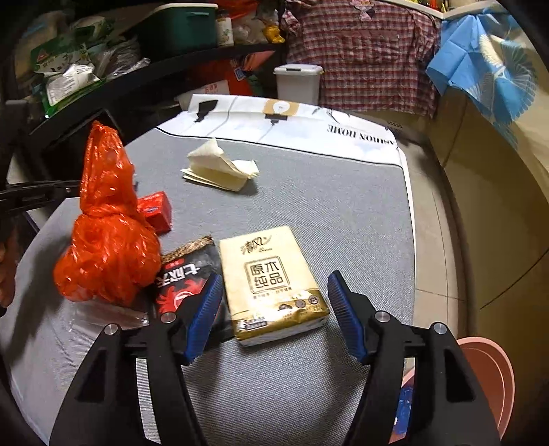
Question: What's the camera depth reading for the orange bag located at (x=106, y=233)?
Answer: 10.3 cm

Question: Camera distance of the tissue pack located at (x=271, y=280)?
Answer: 12.0 cm

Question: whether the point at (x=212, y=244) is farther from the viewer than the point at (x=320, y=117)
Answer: No

